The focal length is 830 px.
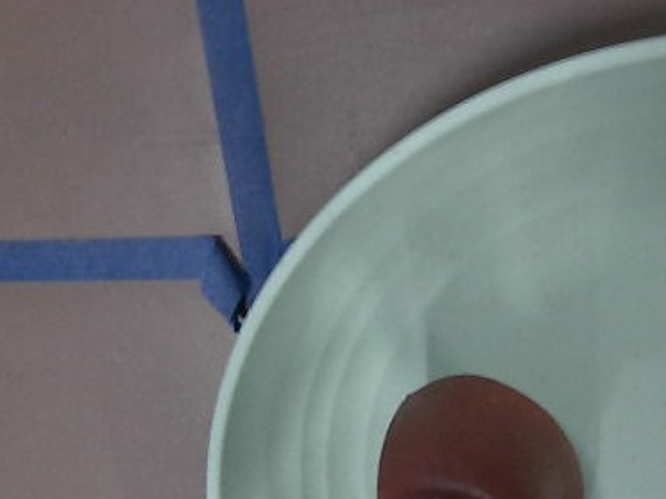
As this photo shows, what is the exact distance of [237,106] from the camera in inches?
6.94

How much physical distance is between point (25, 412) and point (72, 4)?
10.1 centimetres

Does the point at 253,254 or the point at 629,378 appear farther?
the point at 253,254

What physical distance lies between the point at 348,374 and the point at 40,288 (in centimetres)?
7.8

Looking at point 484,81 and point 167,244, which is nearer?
point 484,81

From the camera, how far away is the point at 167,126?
0.183 meters

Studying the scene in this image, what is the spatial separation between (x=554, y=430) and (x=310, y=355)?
0.171 feet

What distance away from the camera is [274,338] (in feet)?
0.536

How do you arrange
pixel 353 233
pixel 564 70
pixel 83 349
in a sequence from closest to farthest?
pixel 564 70
pixel 353 233
pixel 83 349

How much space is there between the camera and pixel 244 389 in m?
0.165

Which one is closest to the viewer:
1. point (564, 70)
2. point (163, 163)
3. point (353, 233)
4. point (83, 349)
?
point (564, 70)

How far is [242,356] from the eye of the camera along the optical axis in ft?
0.523

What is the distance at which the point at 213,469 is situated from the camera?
16.9 cm

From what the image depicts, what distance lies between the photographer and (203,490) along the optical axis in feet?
0.686

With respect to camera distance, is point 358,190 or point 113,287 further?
point 113,287

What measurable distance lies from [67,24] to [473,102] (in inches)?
3.69

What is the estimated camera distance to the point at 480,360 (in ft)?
0.564

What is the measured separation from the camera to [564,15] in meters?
0.153

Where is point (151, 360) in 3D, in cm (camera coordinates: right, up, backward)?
(-4.3, -2.6, -20.2)

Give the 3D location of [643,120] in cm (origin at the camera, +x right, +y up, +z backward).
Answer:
(5.4, 2.3, -14.2)

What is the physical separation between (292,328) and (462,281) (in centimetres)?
3.5

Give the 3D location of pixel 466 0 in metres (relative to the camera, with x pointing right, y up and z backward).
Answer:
(0.025, 0.047, -0.157)
